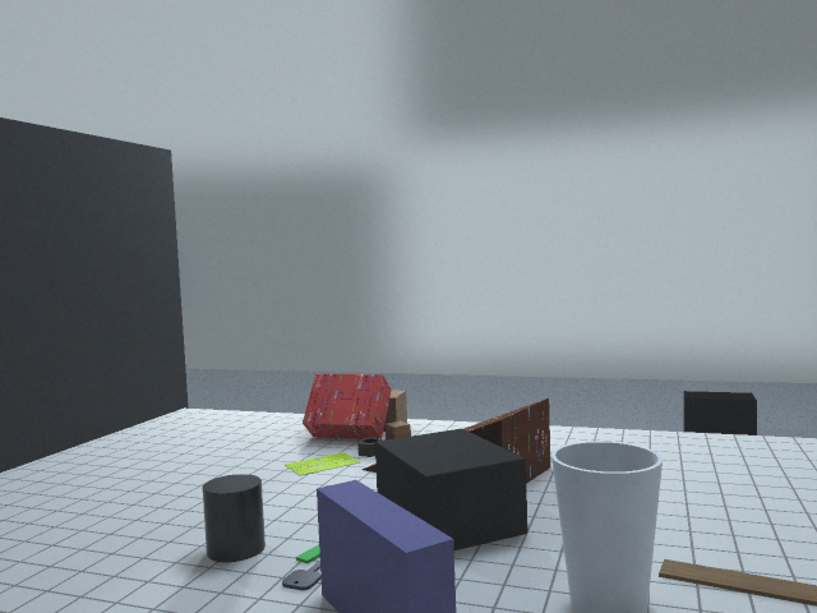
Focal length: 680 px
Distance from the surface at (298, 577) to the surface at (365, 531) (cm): 14.2 centimeters
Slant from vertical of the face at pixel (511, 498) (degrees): 0°
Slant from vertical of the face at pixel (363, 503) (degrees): 90°
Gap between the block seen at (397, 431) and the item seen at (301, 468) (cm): 7.2 centimeters
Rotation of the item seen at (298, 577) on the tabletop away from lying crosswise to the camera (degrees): 67°
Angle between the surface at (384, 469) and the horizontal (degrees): 90°
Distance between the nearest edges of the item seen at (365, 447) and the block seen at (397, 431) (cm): 2.8 centimeters
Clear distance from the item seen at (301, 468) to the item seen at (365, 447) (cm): 1.0 centimeters
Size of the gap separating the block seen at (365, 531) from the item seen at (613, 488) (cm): 10.0 centimeters
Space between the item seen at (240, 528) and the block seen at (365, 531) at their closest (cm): 10.3 centimeters
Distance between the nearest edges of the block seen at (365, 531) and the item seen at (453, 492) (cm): 7.1 centimeters
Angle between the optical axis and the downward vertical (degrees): 85°
